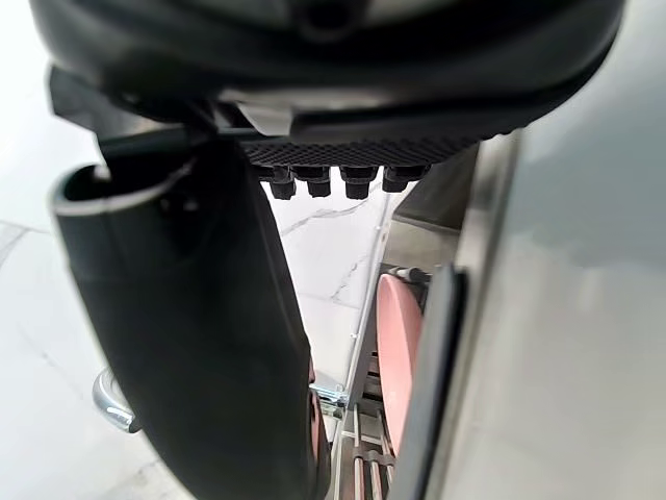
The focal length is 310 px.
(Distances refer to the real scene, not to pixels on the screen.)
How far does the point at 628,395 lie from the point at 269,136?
0.07 meters

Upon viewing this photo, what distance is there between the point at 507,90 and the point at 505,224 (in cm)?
4.6

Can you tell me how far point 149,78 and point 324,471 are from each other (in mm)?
93

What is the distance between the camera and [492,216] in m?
0.09

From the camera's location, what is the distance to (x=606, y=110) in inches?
2.51

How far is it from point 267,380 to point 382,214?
54.1 centimetres

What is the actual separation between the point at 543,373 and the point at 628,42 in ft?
0.22

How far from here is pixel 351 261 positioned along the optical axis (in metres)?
0.59

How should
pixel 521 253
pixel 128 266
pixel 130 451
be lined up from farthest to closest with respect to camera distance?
pixel 130 451
pixel 521 253
pixel 128 266

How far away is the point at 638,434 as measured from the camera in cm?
4.7

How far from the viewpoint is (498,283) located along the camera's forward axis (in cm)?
8.6

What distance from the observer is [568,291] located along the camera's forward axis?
2.40 inches

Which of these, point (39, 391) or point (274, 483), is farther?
point (39, 391)

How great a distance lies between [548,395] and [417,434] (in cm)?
5.9

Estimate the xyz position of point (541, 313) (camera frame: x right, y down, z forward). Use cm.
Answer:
(4.5, 1.3, 6.9)

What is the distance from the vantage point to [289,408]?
6.7 cm

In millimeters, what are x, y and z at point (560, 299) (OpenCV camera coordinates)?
(45, 9, 63)

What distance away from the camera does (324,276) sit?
0.59m

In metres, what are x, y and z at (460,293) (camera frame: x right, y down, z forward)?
(0.042, 0.013, 0.107)

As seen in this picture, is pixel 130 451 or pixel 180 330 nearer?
pixel 180 330

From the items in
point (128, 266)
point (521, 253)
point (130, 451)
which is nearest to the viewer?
point (128, 266)

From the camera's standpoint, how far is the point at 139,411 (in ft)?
0.18

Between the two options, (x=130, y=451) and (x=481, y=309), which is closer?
(x=481, y=309)
